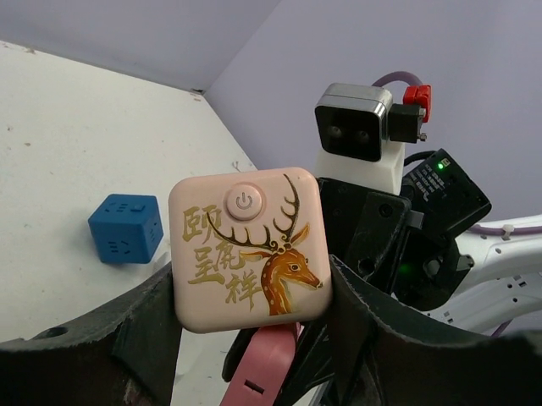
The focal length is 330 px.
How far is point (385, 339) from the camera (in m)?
0.07
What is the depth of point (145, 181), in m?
0.53
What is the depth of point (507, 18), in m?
0.66
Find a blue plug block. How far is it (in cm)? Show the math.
Position in the image: (127, 232)
Edge pixels: (90, 229), (162, 229)
Span in pixels = 162 - 90 = 72 px
Actual span ≈ 7.9 cm
Distance = focal length · actual span / span in pixels = 330 · 7.9 / 72 = 36.2 cm
